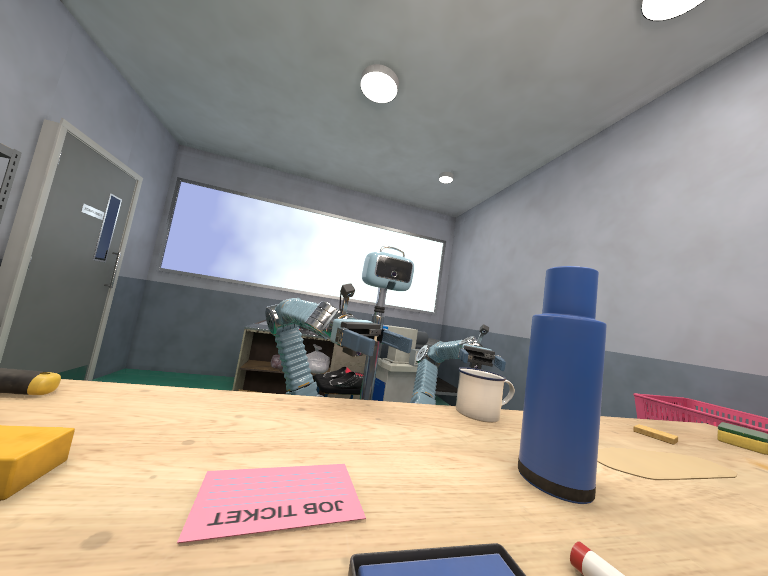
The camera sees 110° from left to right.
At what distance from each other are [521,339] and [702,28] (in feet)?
7.377

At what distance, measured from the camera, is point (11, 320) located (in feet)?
5.679

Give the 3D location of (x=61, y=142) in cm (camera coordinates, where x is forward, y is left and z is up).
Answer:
(184.3, 220.4, 99.4)

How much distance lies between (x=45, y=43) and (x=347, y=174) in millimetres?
2477

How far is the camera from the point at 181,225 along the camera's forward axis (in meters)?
3.367

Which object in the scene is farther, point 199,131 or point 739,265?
point 199,131

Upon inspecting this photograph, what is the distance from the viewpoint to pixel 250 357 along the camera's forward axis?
2.708m

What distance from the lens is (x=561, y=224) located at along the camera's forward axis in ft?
7.905

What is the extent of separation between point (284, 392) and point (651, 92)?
381.5 centimetres

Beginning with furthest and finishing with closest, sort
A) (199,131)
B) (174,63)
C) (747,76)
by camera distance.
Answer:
(199,131) → (174,63) → (747,76)

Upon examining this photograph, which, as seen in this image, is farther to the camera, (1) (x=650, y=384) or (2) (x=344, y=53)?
(2) (x=344, y=53)

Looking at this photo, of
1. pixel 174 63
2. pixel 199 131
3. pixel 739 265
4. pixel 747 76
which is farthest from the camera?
pixel 199 131

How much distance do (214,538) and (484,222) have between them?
3.840 metres

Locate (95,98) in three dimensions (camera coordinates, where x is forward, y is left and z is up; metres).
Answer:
(2.172, 2.323, 1.526)

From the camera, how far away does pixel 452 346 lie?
107.1 cm

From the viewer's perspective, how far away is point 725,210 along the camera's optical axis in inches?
56.35

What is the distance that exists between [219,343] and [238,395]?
11.590 feet

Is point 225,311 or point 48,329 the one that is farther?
point 225,311

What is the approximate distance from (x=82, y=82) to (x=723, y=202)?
428.9 centimetres

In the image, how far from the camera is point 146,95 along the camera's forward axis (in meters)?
2.597

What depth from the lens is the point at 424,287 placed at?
4176mm

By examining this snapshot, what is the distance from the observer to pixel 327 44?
181.8 centimetres

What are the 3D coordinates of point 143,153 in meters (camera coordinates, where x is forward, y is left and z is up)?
(2.818, 2.513, 1.405)
